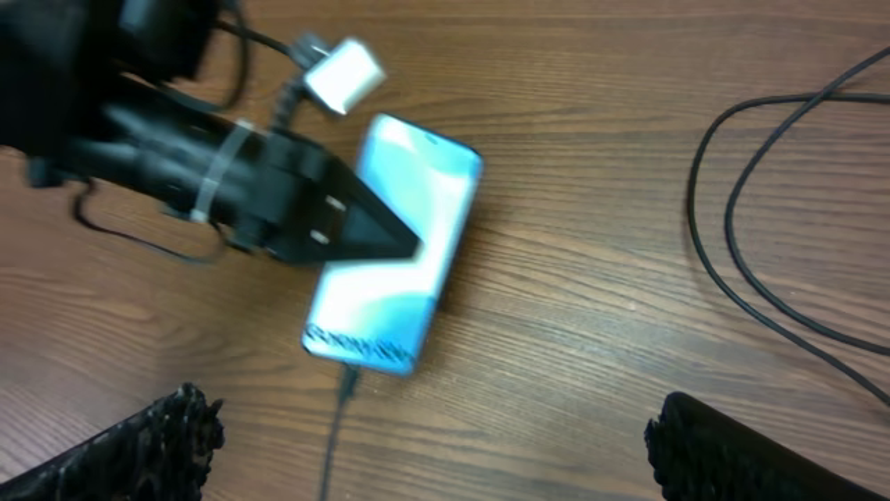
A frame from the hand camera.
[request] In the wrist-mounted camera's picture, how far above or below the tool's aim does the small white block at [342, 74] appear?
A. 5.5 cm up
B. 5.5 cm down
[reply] A. 5.5 cm up
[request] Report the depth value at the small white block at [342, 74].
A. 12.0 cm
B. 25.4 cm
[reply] B. 25.4 cm
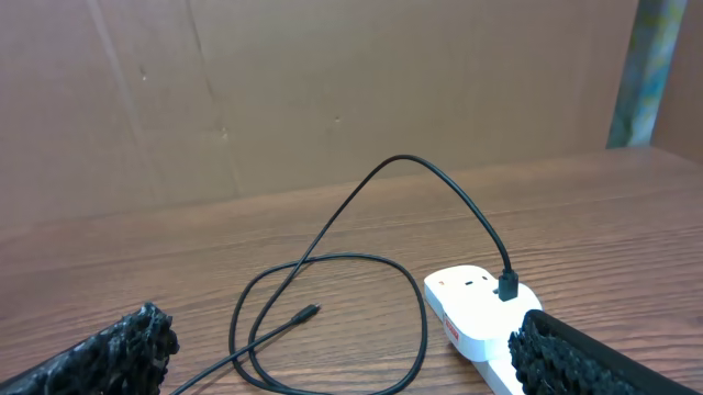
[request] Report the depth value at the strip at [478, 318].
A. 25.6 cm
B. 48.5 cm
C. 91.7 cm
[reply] A. 25.6 cm
